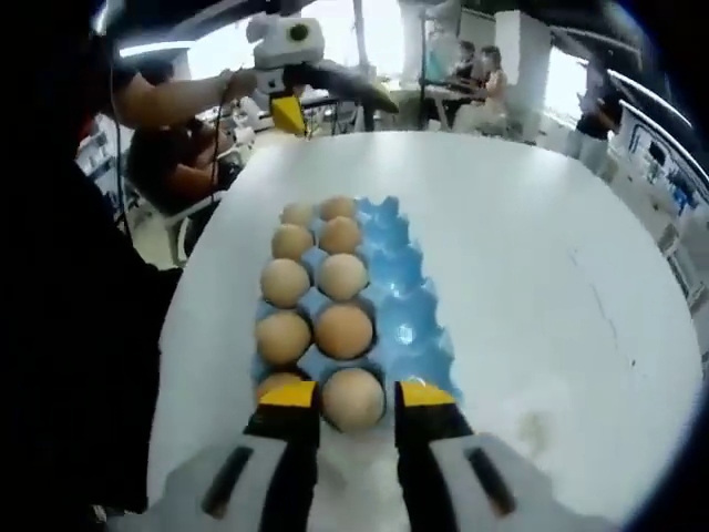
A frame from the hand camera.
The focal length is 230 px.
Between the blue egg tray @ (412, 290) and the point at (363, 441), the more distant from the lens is the blue egg tray @ (412, 290).
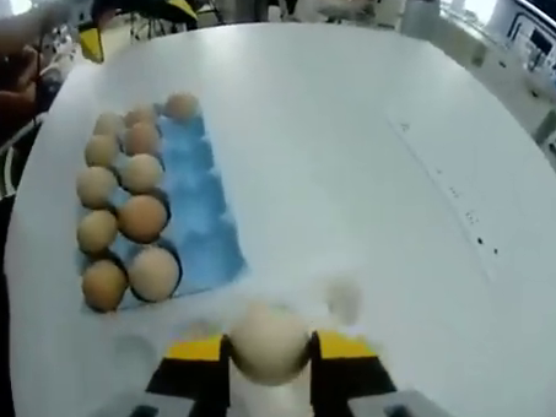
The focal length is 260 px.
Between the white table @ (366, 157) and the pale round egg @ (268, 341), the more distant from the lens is the white table.
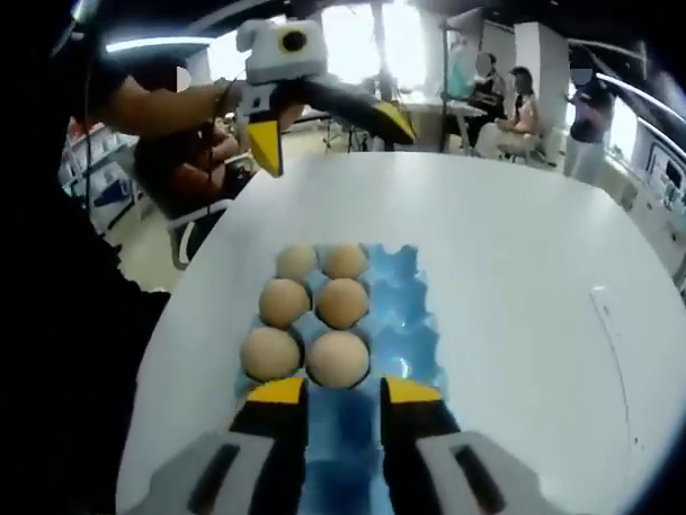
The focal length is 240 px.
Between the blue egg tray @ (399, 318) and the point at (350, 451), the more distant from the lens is the blue egg tray @ (399, 318).
